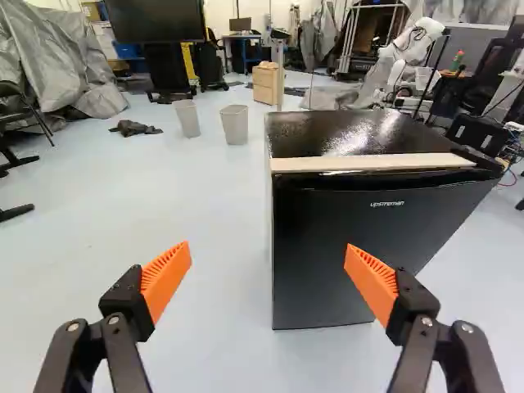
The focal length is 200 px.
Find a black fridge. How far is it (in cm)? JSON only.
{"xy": [315, 245], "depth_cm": 48.3}
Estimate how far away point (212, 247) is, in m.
1.211
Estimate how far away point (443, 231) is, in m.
0.480
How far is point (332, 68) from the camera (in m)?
6.187
